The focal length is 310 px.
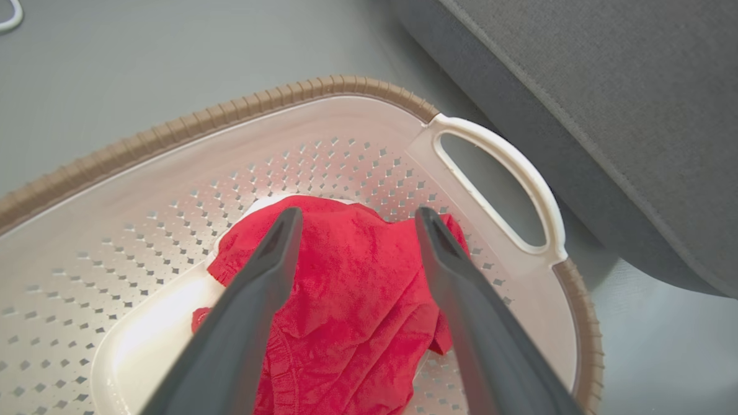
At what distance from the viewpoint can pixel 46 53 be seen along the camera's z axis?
309 mm

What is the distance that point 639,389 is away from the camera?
0.343 metres

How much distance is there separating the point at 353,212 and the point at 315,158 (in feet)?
0.171

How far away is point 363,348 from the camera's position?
218 millimetres

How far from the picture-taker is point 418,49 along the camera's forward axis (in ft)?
1.568

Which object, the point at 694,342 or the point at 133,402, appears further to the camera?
the point at 694,342

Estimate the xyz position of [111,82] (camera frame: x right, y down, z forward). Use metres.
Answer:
(-0.285, -0.138, 0.319)

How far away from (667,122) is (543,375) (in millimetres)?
277

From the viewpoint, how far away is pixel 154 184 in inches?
6.37

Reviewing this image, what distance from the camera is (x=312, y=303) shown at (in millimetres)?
218

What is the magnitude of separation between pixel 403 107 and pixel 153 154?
0.145 m

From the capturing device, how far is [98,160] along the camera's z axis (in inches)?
5.16

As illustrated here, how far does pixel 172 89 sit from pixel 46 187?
264 millimetres

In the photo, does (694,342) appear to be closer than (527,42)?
No

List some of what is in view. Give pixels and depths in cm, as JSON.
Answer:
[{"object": "white handle", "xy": [523, 170], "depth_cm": 16.2}]

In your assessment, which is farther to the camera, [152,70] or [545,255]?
[152,70]

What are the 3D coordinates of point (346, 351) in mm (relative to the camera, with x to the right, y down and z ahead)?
(-15, 102, 216)

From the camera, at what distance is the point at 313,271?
8.64 inches
